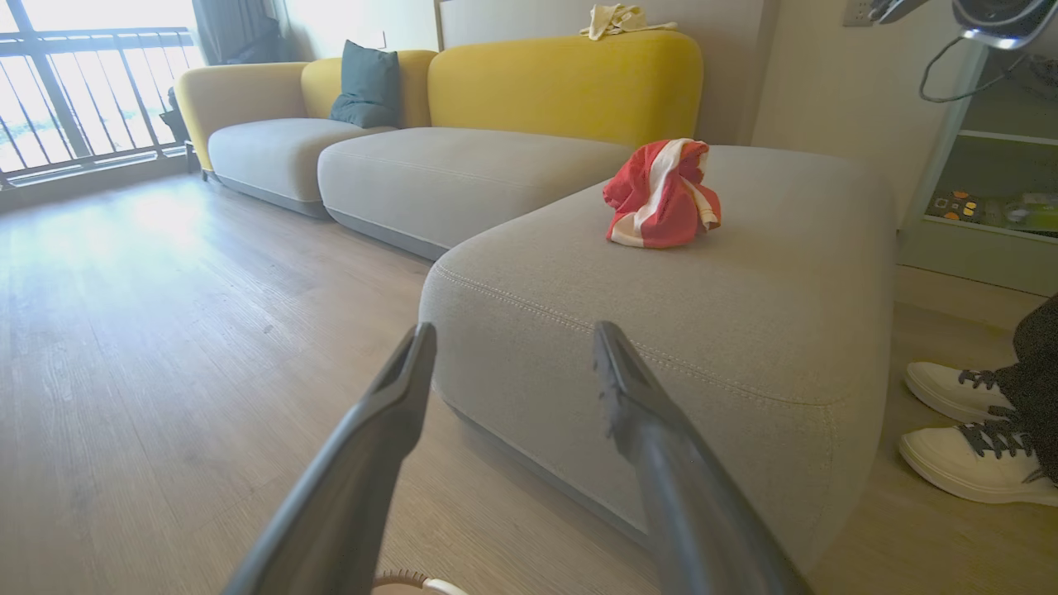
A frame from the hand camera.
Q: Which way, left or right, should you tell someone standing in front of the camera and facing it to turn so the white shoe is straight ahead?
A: Left
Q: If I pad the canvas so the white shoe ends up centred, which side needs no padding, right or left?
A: Left
